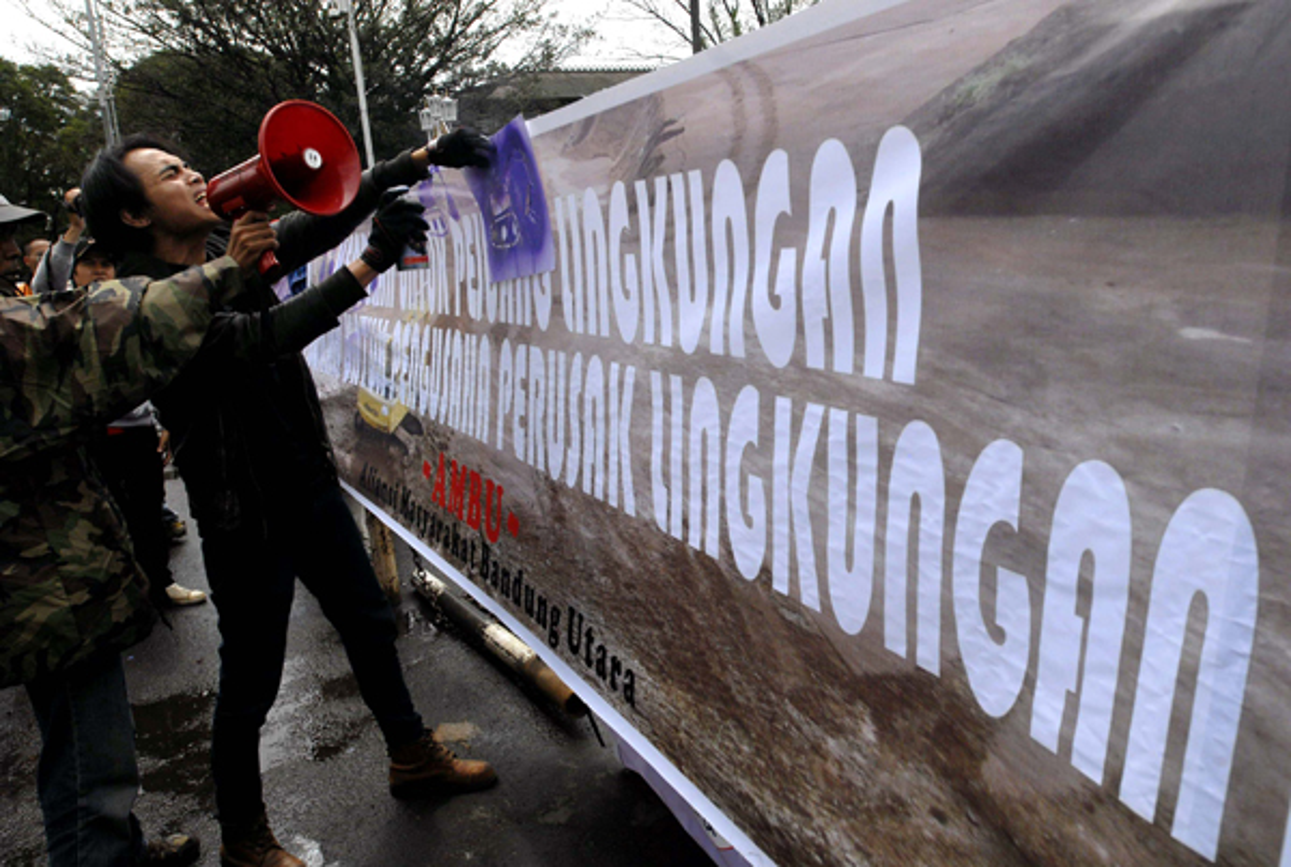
Question: Along the camera's viewing axis, how much farther is the brown boot near (433, 771) than the black glove near (394, 229)? [cm]
Answer: 55

Question: Determine whether the person in background near (136, 461) or the dark trousers near (263, 631) is closer to the camera.
Answer: dark trousers

Question: What's the camera depth reading for the black jacket near (265, 377)? [cm]
Answer: 272

Question: Find the depth of the point at (917, 132). [cm]
Answer: 169

Question: Which one's nearer, the point at (792, 612) or the point at (620, 711)?
Answer: point at (792, 612)

Question: Determine the distance from the brown boot near (433, 771) to the black jacket near (265, 377). [cm]
Answer: 114

Question: Tell me the distance from the viewpoint to the point at (1180, 345). [cm]
Answer: 149

Question: Give the 3D distance separating the dark trousers near (263, 631) and the black glove near (394, 229). [cm]
Answer: 102

